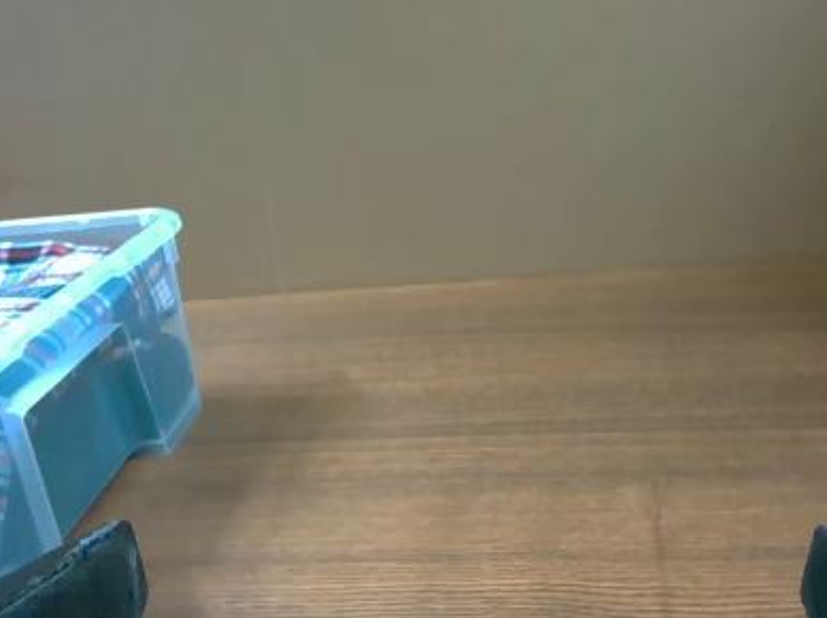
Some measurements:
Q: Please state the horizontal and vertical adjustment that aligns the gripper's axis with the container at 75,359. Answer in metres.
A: Shift 0.213 m left and 0.099 m down.
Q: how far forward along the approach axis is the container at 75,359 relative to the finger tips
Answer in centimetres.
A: Looks like 23.2 cm.
